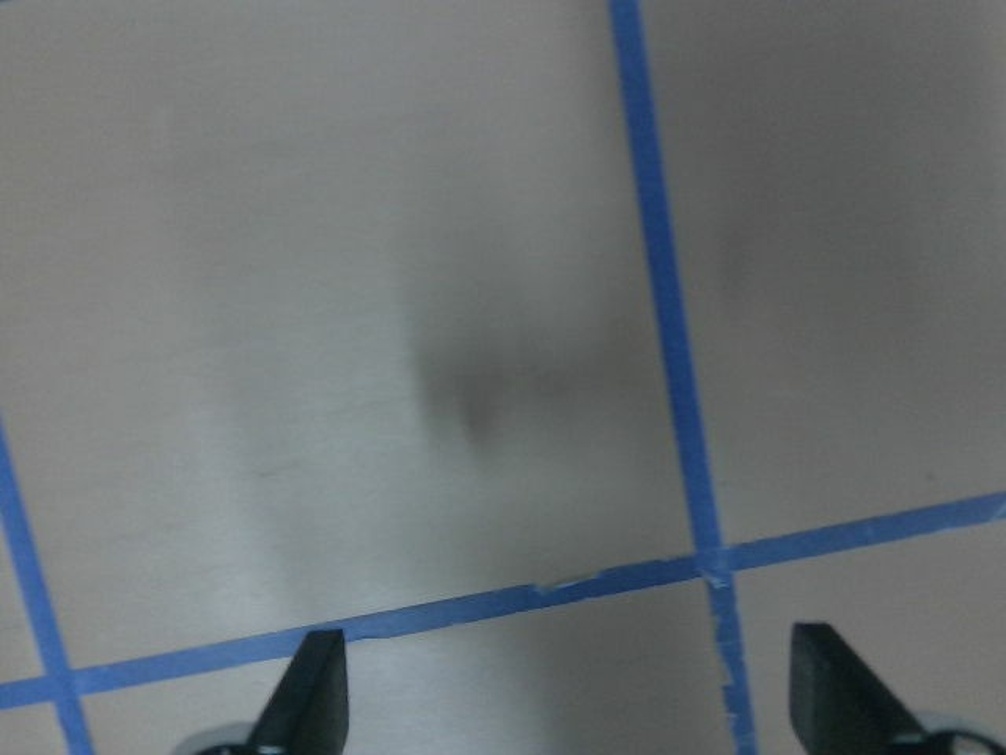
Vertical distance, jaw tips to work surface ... 0.097 m
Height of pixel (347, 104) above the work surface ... 0.000 m
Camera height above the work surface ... 0.249 m
